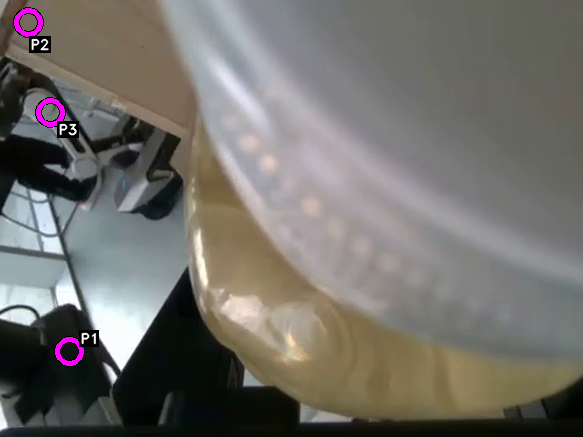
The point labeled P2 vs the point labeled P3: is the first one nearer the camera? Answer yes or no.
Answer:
Yes
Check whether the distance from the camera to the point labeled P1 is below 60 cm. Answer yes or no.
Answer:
Yes
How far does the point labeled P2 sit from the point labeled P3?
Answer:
141.8 cm
